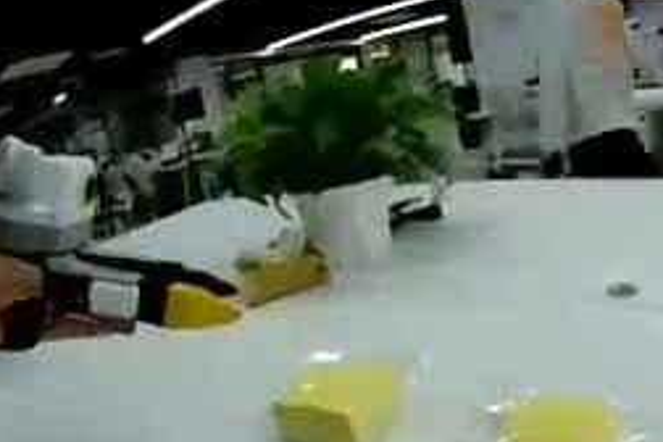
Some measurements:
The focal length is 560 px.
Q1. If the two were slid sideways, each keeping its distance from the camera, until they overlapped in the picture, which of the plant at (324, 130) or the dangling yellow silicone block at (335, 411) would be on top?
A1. the dangling yellow silicone block

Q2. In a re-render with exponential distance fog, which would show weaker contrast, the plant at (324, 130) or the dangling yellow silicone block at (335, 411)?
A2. the plant

